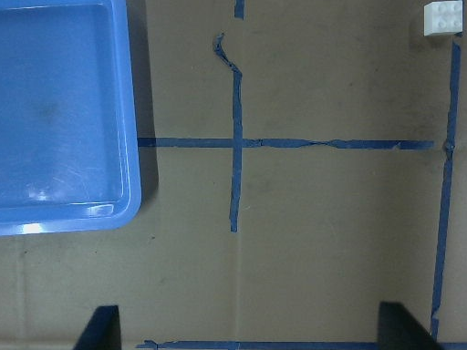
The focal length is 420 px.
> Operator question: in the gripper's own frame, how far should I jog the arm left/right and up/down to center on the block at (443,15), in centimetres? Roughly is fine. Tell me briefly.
You'd move 22 centimetres right and 18 centimetres up.
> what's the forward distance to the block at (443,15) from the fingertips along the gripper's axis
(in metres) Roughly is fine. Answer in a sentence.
The approach-axis offset between the TCP and the block at (443,15) is 0.30 metres.
